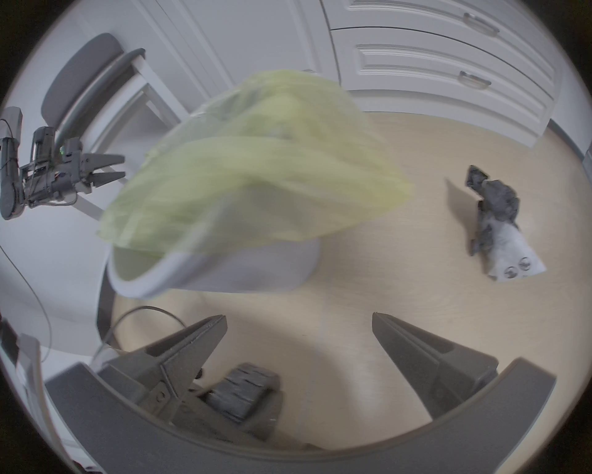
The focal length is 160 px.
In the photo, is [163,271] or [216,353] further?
[216,353]

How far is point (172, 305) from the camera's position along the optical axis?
356mm

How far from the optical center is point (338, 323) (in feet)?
0.768

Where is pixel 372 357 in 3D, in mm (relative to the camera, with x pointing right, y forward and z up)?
(117, 196, -185)

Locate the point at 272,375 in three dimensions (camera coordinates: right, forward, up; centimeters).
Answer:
(-3.4, 18.4, -19.7)

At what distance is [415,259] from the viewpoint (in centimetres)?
23.2

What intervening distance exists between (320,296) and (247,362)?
19.0 centimetres

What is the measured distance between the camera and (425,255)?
0.746 feet

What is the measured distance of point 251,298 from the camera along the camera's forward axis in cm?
29.6

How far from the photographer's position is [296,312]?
0.262 meters

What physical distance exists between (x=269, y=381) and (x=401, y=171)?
0.453m

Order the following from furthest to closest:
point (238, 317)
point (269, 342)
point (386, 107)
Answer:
point (386, 107), point (238, 317), point (269, 342)

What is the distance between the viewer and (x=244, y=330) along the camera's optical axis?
0.274 meters

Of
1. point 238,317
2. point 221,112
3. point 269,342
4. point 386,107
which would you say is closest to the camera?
point 221,112

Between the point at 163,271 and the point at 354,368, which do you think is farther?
the point at 354,368

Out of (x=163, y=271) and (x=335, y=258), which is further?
(x=335, y=258)

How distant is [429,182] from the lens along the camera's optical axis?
0.886 ft

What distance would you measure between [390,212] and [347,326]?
218mm

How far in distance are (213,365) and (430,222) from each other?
524 mm

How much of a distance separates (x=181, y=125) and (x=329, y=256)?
310 mm

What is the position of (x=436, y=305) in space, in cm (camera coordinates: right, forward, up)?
(22.4, 19.3, -10.9)

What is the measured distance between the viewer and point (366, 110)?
407 millimetres

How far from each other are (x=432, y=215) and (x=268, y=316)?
0.361 metres
